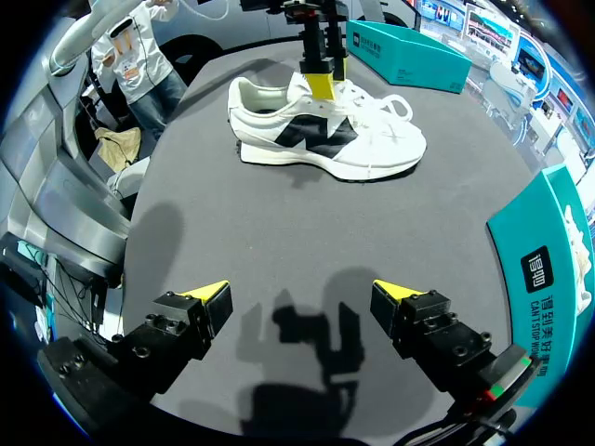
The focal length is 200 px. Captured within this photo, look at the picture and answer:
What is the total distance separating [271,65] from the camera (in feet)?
1.677

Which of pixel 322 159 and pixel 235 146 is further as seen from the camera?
pixel 235 146

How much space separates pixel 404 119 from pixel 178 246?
379mm

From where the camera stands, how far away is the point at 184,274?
22.2 centimetres

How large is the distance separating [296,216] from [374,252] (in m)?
0.106

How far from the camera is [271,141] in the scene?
0.246 metres

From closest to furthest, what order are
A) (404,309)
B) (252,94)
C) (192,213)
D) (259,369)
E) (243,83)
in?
(404,309)
(259,369)
(243,83)
(252,94)
(192,213)

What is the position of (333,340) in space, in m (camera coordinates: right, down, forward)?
(0.033, 0.134, 0.175)

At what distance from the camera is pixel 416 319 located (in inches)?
2.45

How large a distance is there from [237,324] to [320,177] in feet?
0.721

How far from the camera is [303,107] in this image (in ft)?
0.681

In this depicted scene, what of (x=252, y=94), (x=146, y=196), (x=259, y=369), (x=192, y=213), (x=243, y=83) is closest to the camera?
(x=259, y=369)

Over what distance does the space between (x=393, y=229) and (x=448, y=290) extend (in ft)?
0.367

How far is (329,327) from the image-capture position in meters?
0.183

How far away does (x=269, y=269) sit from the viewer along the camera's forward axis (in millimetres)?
219

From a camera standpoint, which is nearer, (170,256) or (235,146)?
(170,256)

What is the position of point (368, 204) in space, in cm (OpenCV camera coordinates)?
(8.7, -1.2, 24.6)

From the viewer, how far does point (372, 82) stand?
0.408 metres

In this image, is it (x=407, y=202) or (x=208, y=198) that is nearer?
(x=407, y=202)

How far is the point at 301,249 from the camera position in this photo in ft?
0.746

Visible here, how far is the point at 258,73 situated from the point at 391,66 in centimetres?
38.6

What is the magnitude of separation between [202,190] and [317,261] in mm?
209

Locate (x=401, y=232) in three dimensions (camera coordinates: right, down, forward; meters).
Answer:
(0.124, 0.023, 0.224)
